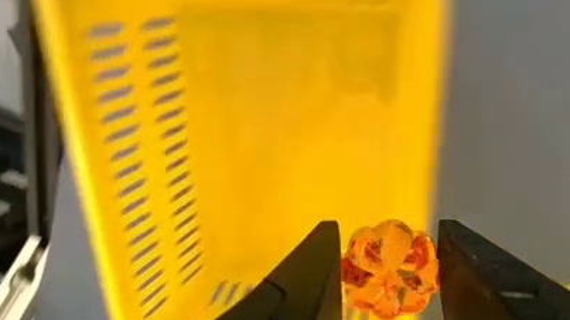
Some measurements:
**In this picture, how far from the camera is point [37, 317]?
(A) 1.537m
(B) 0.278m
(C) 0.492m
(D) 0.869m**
(B) 0.278m

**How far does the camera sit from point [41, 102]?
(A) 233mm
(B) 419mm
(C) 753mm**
(A) 233mm

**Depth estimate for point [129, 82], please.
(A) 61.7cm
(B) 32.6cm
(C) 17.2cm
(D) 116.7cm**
(C) 17.2cm

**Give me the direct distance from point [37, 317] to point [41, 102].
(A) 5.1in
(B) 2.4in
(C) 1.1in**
(A) 5.1in

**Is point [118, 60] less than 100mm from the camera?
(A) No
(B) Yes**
(A) No

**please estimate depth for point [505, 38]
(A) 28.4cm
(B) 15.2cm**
(B) 15.2cm

